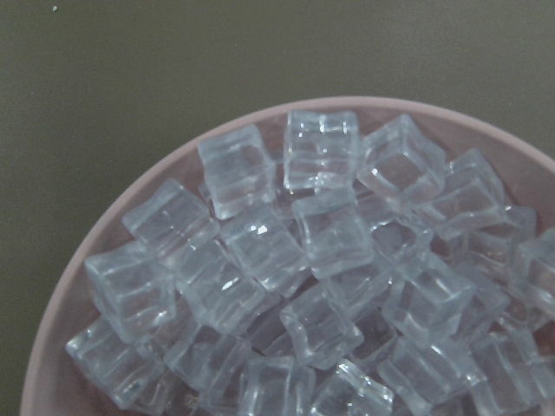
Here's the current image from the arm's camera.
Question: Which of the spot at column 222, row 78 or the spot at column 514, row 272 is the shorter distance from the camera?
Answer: spot at column 514, row 272

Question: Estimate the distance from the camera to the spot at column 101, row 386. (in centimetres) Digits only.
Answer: 15

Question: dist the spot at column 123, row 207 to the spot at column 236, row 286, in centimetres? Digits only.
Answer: 5

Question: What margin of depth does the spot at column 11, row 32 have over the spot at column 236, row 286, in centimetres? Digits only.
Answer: 11

